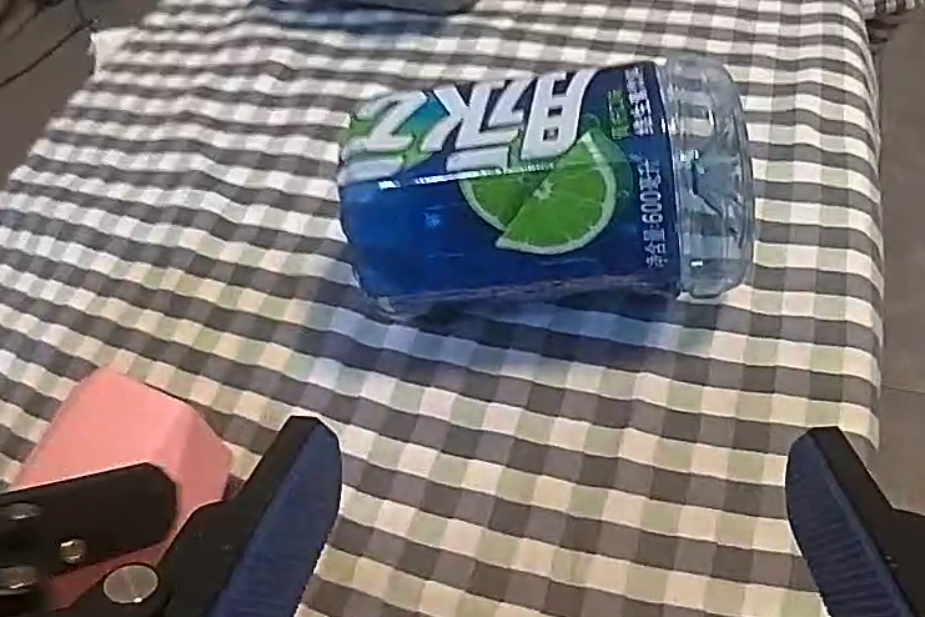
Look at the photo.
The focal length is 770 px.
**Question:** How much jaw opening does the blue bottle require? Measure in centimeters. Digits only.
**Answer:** 6.2

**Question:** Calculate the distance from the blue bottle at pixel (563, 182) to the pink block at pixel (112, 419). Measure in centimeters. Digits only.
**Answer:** 13.2

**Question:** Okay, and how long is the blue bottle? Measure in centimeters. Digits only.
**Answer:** 10.9

